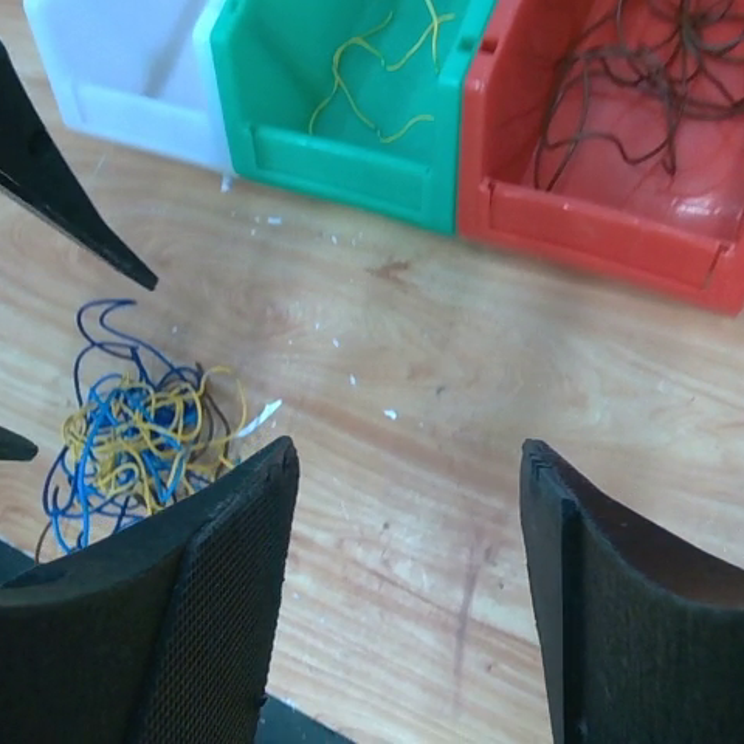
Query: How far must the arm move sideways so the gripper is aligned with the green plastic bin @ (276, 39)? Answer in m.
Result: 0.070 metres left.
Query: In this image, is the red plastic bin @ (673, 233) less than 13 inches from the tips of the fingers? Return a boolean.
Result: True
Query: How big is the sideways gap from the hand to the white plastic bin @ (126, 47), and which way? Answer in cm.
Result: 17.2 centimetres left.
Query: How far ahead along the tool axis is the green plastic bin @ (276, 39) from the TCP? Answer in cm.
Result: 23.6 centimetres.
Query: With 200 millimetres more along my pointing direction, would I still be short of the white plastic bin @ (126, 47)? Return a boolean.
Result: True
